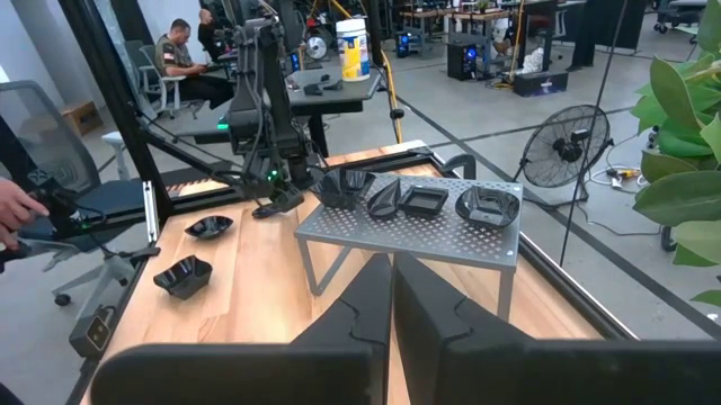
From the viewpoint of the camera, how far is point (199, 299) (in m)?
0.66

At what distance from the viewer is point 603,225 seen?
2011 millimetres

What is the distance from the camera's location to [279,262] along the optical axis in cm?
72.4

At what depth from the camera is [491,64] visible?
15.611 feet

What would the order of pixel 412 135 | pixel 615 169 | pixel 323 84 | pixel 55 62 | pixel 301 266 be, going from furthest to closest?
pixel 55 62 > pixel 412 135 > pixel 615 169 > pixel 323 84 > pixel 301 266

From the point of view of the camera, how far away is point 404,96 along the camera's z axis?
15.159 ft

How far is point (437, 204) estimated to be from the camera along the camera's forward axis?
0.54 meters

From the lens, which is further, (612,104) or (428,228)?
(612,104)

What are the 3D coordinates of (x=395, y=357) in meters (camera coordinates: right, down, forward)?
(0.054, 0.214, 0.510)

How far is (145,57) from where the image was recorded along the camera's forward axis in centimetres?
483.2

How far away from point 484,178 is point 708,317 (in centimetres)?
140.0

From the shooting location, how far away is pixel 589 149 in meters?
1.93

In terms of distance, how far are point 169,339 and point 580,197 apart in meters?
2.38

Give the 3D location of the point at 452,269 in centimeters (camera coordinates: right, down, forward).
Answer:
(16.9, 11.6, 65.2)

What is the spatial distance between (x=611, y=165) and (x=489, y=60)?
2700 mm

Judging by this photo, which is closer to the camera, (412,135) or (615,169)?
(615,169)

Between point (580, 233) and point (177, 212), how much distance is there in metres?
1.98

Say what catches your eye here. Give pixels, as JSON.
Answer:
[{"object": "person", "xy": [180, 56]}]
